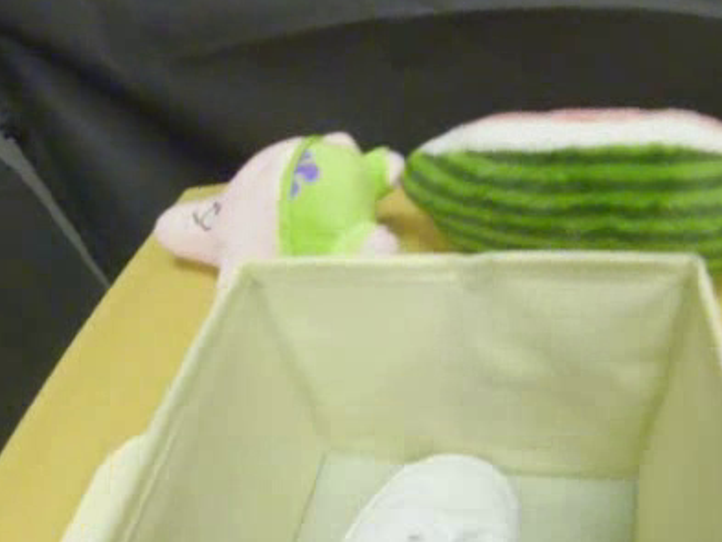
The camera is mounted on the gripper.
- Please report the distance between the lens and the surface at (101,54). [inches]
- 25.3in
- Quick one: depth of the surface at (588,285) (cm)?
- 22.1cm
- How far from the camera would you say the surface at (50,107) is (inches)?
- 28.1in
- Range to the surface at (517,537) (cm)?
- 26.0cm
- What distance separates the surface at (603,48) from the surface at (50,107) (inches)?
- 26.9in
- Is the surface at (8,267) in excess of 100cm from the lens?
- no
